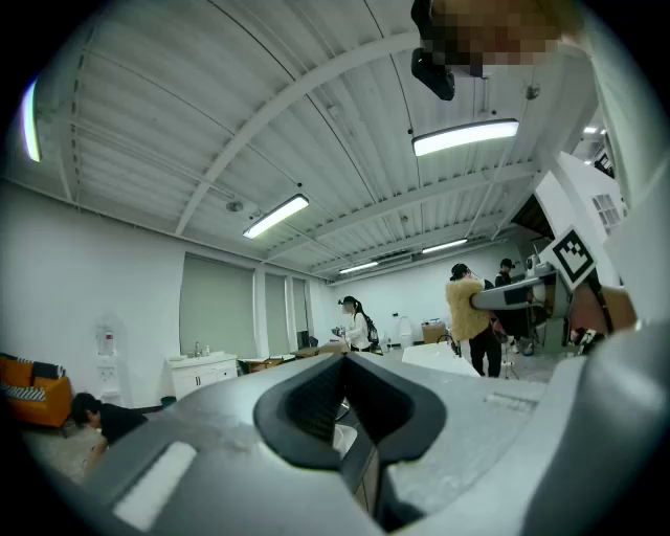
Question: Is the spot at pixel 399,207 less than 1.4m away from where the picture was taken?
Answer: No.

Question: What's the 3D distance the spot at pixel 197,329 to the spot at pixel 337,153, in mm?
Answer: 3319mm.

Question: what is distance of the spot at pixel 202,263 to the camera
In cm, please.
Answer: 241.9cm.

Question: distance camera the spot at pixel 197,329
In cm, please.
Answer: 206.1cm.

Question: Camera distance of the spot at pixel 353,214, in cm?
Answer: 248.6cm.

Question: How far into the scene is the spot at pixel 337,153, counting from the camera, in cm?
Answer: 143.6cm.

